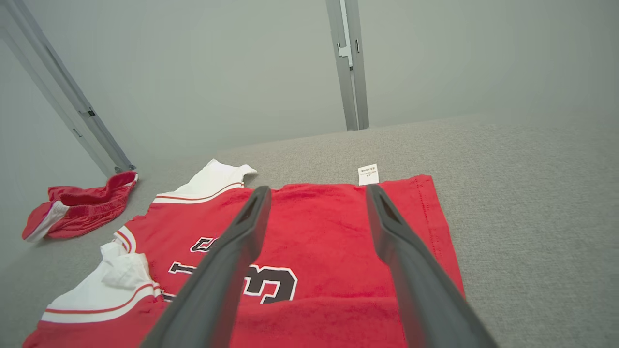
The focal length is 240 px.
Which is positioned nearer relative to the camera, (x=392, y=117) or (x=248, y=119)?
(x=392, y=117)

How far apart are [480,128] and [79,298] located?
60.3 cm

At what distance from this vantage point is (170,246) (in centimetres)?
30.6

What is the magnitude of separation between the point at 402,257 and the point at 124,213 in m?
0.491

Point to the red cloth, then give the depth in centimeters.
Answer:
[318,226], 26.4 centimeters

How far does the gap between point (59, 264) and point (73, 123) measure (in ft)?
2.486

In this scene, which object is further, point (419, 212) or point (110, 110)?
point (110, 110)

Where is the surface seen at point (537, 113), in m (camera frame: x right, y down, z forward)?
(0.397, -0.104, 0.398)

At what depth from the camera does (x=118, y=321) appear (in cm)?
23.6

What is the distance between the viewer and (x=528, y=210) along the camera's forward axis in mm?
233

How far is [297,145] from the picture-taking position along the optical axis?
47.8cm

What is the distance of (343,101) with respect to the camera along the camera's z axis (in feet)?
2.487

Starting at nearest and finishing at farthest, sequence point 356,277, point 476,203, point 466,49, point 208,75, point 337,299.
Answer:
point 337,299, point 356,277, point 476,203, point 466,49, point 208,75

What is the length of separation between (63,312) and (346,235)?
32.3 cm

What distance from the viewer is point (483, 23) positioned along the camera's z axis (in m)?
0.577

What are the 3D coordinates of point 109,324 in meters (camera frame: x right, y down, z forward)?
(-0.207, 0.157, 0.237)

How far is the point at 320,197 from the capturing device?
0.976 feet

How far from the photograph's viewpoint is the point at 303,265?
0.234 meters
